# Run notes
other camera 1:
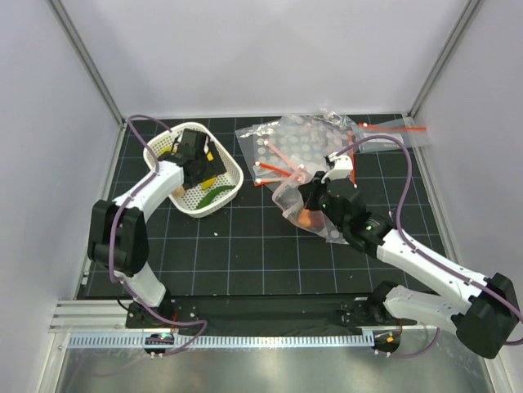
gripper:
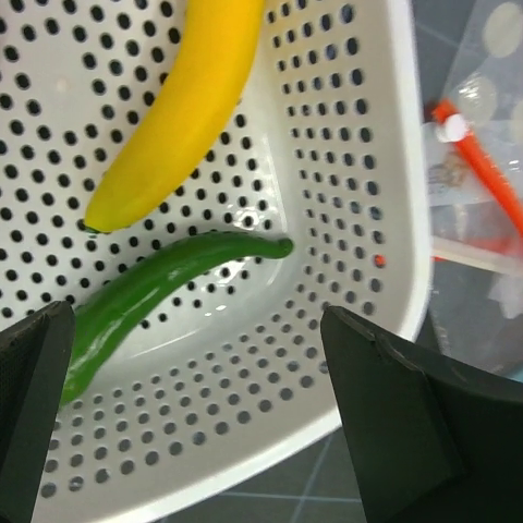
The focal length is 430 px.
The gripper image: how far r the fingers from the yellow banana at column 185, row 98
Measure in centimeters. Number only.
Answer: 9.5
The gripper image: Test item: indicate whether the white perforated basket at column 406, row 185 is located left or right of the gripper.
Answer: right
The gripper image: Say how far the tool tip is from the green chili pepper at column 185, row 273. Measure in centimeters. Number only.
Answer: 6.7
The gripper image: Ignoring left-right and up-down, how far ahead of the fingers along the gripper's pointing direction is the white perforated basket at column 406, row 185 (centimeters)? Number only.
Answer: 5.1
